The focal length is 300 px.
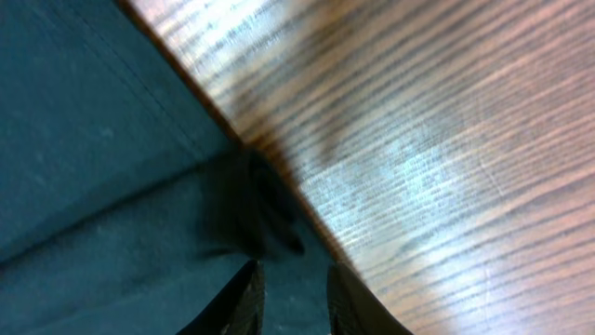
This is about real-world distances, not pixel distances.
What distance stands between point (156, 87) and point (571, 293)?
20.5 centimetres

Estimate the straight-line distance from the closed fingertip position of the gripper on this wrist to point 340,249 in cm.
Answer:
4.8

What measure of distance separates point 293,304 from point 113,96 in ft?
0.41

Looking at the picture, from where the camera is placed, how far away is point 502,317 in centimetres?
15.7

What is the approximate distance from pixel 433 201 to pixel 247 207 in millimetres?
75

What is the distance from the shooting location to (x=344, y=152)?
112 millimetres

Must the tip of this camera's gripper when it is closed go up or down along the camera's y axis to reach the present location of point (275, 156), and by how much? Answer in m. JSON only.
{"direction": "up", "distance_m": 0.038}

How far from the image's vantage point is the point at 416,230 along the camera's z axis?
0.13m

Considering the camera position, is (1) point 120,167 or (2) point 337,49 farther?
(1) point 120,167

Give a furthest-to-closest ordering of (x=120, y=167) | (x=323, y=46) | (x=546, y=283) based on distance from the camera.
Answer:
(x=546, y=283) → (x=120, y=167) → (x=323, y=46)

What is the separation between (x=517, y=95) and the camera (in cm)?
9.8

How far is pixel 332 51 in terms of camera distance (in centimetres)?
9.4

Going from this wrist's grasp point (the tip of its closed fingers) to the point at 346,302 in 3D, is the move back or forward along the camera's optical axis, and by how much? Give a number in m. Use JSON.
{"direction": "back", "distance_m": 0.027}

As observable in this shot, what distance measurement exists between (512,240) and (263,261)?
11.0 centimetres

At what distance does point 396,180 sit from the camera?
0.383ft

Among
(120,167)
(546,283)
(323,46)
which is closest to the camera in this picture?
(323,46)

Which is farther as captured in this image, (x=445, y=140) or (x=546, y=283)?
(x=546, y=283)

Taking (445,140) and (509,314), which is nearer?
(445,140)

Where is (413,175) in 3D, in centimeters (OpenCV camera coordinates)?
(4.5, 0.3, 11.5)

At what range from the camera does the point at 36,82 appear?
4.08 inches

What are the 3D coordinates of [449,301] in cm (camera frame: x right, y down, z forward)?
(7.9, 6.8, 15.2)

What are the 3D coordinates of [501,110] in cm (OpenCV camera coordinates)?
(7.0, -1.9, 10.0)

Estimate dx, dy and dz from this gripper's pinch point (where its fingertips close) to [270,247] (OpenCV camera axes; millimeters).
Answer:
(-11, 1, 38)

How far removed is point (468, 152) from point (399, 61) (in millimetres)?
43

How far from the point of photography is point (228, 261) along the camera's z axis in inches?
5.57

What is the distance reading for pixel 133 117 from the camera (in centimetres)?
10.8

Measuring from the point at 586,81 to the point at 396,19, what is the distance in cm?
6.4
